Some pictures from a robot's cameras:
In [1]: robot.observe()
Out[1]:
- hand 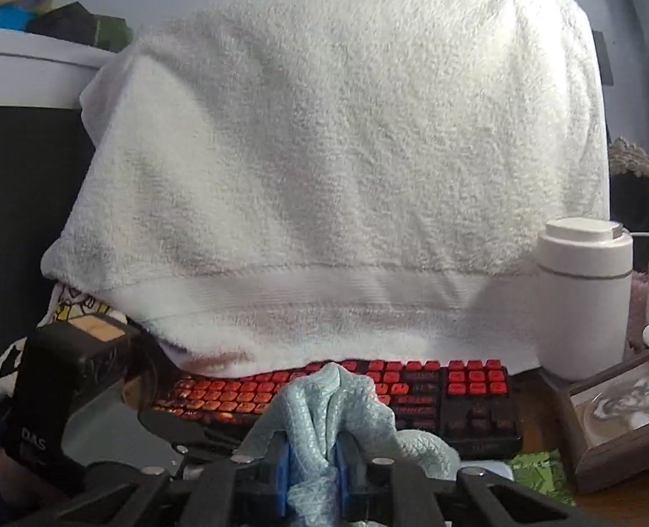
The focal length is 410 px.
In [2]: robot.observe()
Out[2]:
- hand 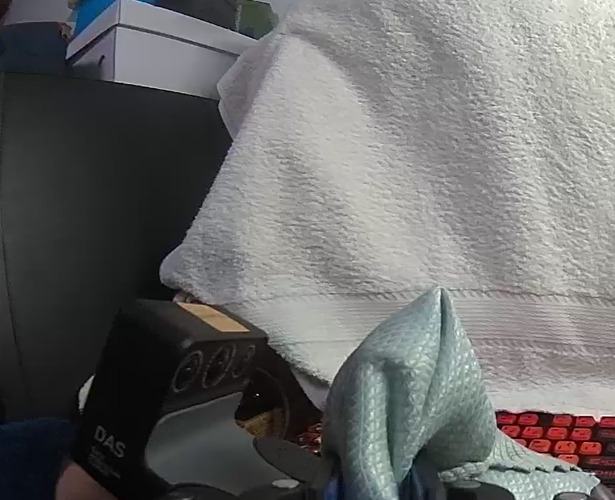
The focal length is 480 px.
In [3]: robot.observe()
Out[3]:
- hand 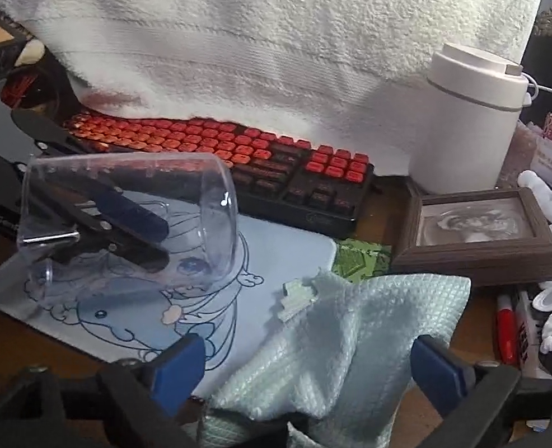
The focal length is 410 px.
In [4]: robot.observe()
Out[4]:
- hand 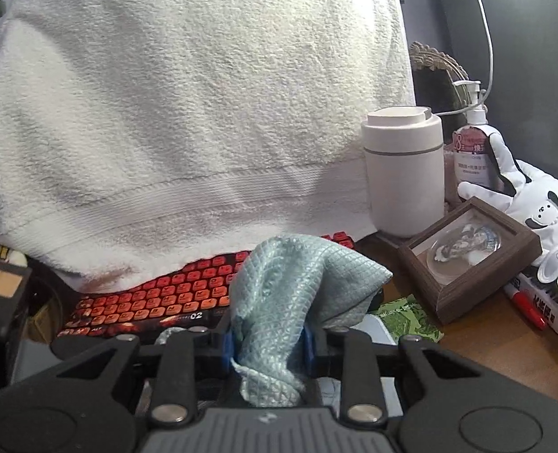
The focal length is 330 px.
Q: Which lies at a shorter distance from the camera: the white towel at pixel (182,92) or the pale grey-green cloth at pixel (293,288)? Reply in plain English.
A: The pale grey-green cloth is closer.
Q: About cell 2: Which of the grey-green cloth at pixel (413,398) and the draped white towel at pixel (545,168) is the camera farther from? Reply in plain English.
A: The draped white towel is the farther one.
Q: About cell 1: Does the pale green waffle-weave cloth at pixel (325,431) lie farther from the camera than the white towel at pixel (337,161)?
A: No.
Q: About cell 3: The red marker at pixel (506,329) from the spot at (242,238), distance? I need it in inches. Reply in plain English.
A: roughly 7.5 inches
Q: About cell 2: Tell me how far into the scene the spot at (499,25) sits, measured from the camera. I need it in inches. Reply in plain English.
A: 14.1 inches or so.
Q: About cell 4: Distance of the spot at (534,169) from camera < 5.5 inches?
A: No.
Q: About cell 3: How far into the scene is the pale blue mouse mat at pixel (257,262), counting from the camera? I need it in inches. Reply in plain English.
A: The depth is 10.8 inches.
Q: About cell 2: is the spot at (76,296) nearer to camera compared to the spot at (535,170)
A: No.
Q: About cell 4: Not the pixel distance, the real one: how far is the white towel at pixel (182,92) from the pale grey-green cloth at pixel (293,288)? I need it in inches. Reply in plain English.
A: 11.2 inches or so.
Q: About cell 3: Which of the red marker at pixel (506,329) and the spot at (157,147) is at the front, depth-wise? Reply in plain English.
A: It's the red marker at pixel (506,329).
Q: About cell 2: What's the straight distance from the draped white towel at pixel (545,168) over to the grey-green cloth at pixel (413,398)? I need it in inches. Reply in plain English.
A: About 12.0 inches, straight-line.
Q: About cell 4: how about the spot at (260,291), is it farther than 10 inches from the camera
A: No.
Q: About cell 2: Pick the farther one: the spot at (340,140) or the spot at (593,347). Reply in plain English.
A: That would be the spot at (340,140).
